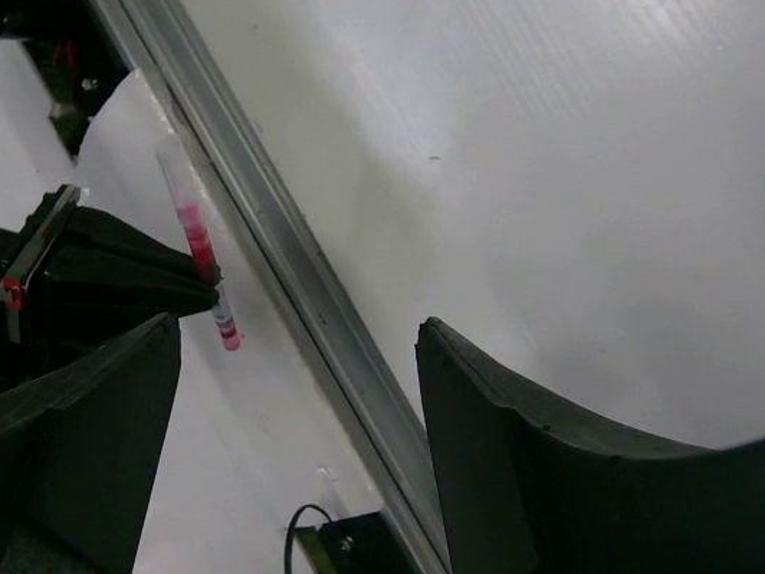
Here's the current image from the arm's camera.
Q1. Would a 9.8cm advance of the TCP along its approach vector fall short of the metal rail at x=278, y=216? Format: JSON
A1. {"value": true}

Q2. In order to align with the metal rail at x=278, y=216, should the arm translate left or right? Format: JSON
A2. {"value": "left"}

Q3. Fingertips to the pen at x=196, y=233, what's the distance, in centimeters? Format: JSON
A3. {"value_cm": 11.7}

